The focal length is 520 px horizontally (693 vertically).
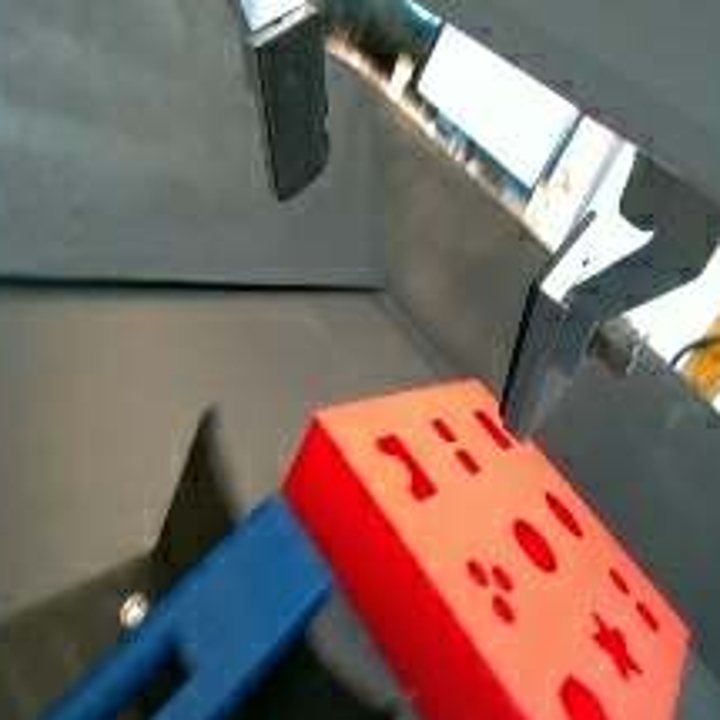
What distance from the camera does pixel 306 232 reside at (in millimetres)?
545

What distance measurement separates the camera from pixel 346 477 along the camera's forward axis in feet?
0.987

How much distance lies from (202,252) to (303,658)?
0.983 feet

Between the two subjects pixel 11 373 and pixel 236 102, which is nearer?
pixel 11 373

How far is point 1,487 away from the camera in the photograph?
0.237 metres

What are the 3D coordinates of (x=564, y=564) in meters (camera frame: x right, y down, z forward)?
(0.141, 0.106, 0.353)

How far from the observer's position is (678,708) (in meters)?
0.409

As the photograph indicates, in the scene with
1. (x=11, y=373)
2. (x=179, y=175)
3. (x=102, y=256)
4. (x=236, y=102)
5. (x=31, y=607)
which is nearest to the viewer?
(x=31, y=607)

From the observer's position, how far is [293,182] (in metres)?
0.162

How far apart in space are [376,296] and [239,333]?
0.811ft

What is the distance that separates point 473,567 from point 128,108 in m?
0.342

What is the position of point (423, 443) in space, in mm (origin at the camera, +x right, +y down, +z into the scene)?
(44, 43, 357)

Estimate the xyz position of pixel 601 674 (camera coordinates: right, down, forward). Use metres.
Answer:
(0.139, 0.136, 0.292)

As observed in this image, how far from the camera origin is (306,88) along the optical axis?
0.484 ft

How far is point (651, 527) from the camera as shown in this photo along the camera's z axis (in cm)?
50.6

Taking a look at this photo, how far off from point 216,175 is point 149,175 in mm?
66

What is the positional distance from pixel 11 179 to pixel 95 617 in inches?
8.64

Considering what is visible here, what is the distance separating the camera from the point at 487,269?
0.600m

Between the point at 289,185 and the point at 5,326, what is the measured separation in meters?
0.227

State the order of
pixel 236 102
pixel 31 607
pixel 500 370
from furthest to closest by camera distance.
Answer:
pixel 500 370 → pixel 236 102 → pixel 31 607

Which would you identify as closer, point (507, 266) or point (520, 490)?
point (520, 490)

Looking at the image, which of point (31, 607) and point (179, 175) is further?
point (179, 175)

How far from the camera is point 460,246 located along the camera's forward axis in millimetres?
617
